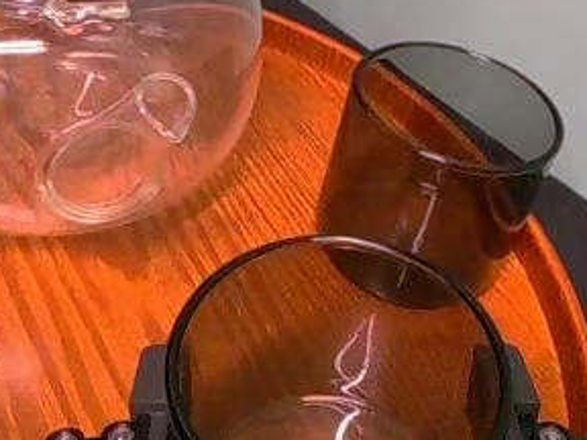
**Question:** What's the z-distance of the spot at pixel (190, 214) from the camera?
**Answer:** The estimated depth of the spot at pixel (190, 214) from the camera is 27.5cm.

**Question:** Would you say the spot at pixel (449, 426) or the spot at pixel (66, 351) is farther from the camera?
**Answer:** Comparing the spot at pixel (449, 426) with the spot at pixel (66, 351), the object at greater depth is the spot at pixel (66, 351).

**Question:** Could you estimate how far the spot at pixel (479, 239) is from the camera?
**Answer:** In this image, the depth of the spot at pixel (479, 239) is roughly 24.5cm.

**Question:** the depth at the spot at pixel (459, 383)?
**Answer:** The distance from the camera to the spot at pixel (459, 383) comes out to 18.3cm.

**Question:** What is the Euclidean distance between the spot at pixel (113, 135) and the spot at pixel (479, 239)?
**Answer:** A string stretched from the spot at pixel (113, 135) to the spot at pixel (479, 239) would measure 11.3cm.

